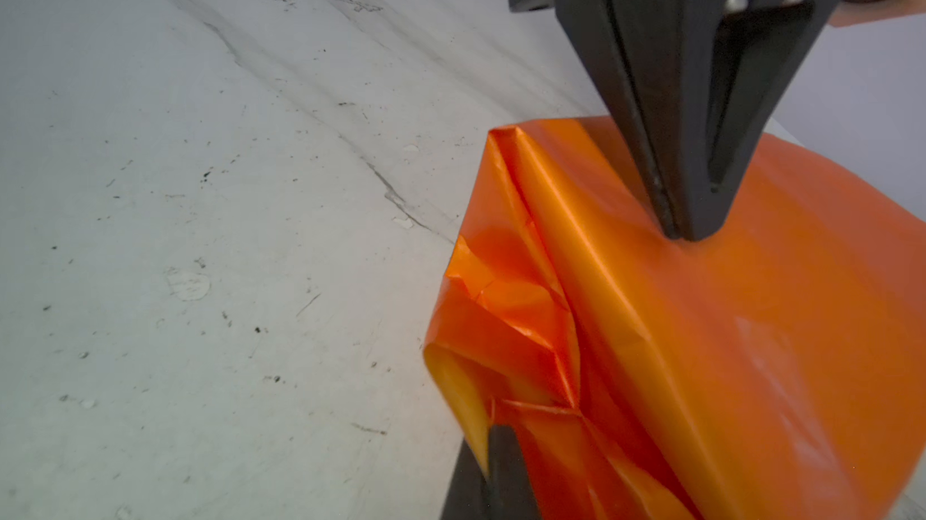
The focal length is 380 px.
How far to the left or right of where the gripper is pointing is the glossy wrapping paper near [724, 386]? 62 mm to the right.
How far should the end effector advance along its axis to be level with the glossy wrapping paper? 10 mm.
